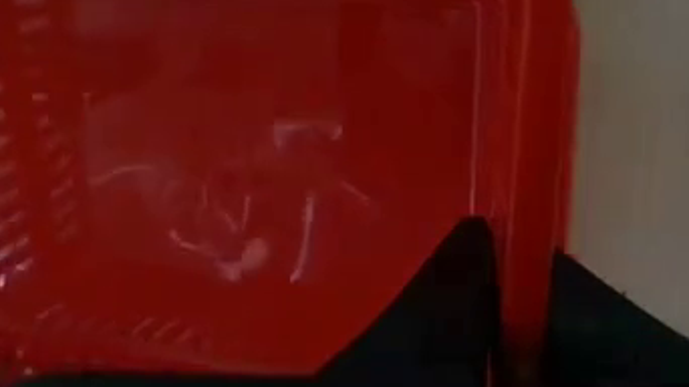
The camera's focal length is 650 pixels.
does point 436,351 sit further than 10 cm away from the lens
No.

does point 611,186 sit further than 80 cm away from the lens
No.

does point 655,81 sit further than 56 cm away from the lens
No.

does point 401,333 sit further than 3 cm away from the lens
Yes.

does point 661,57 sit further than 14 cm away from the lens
Yes.

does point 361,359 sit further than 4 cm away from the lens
Yes.

